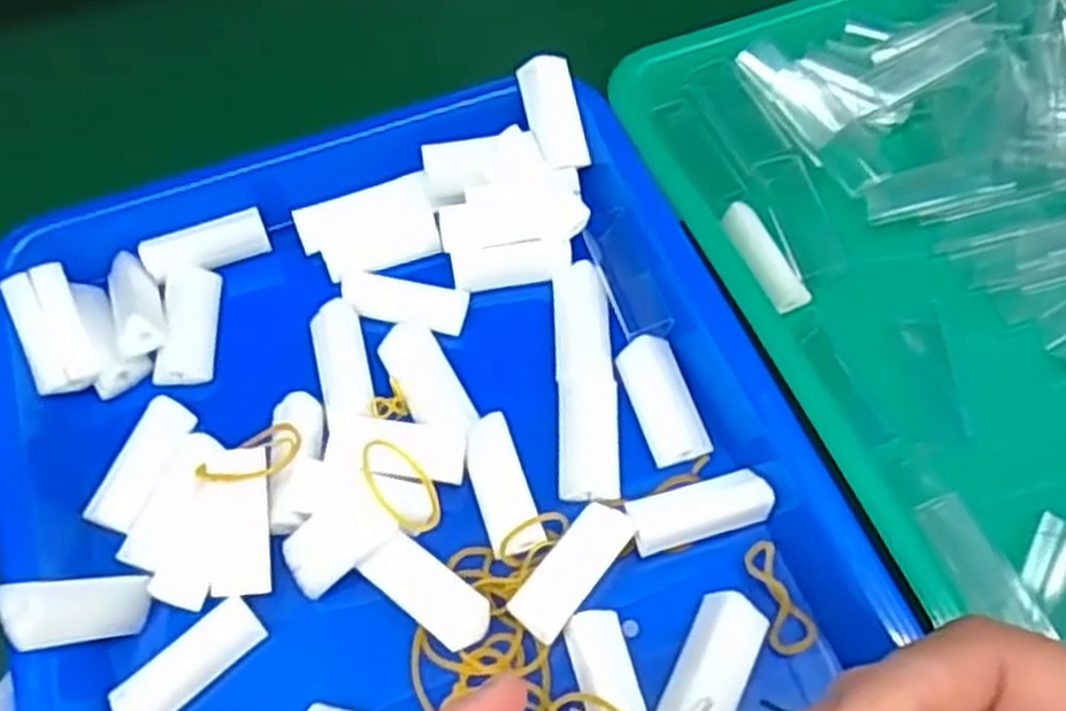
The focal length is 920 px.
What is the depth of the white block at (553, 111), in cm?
37.3
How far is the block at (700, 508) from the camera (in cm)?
30.8
